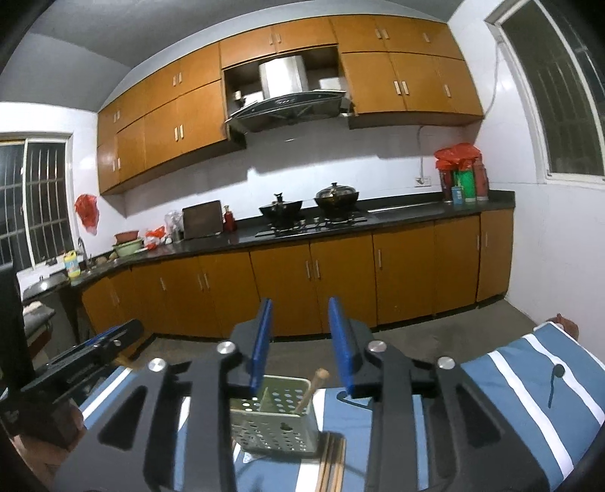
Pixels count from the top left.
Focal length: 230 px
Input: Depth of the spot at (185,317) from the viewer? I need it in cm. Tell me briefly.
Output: The distance from the camera to the spot at (185,317) is 160.8 centimetres.
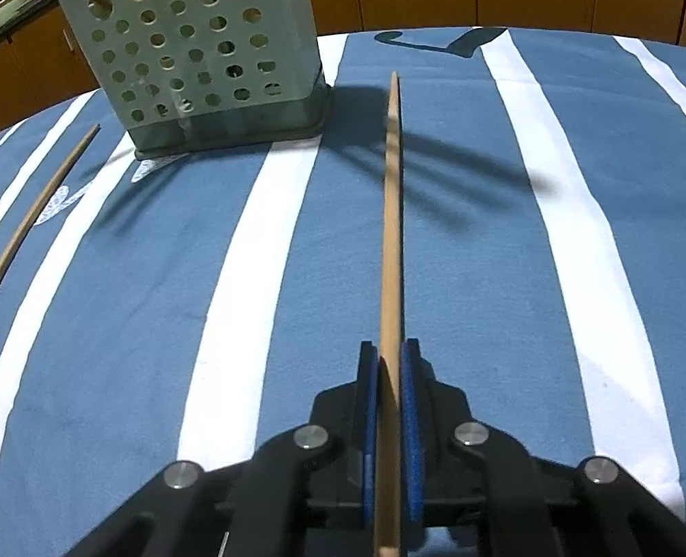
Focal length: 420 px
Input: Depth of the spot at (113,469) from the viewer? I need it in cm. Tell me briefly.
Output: The distance from the camera to the spot at (113,469) is 12.5 centimetres.
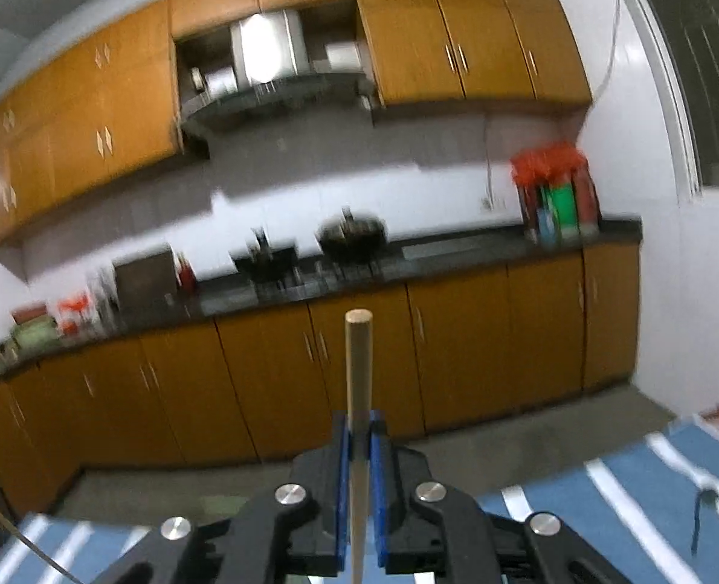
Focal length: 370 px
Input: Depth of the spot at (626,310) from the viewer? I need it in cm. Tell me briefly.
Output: The distance from the camera to the spot at (626,310) is 143.0 centimetres.
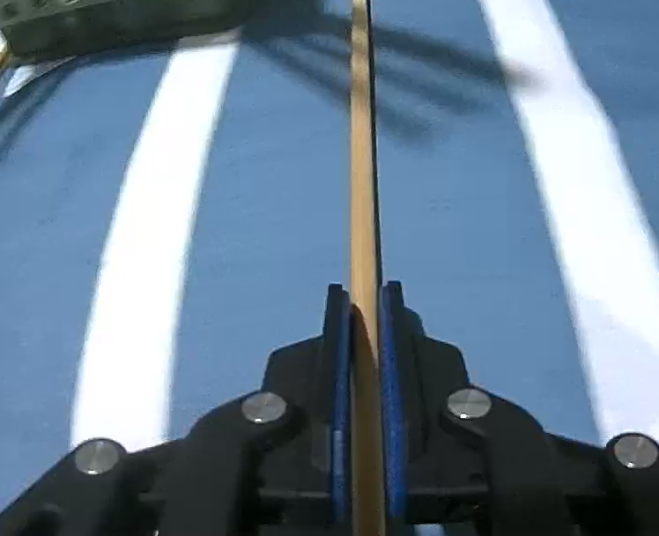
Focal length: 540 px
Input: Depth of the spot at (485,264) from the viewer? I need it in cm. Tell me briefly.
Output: The distance from the camera to the spot at (485,264) is 13.9 centimetres.
